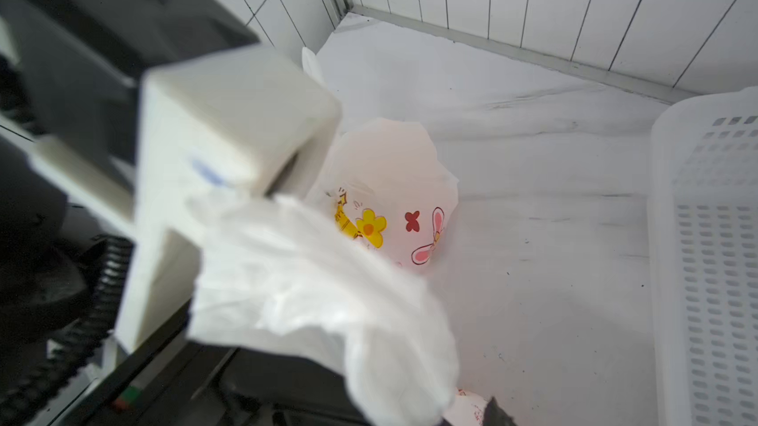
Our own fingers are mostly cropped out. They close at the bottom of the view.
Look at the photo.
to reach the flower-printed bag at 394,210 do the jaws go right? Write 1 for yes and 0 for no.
1

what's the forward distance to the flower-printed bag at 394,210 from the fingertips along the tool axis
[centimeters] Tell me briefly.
23.6 centimeters or so.

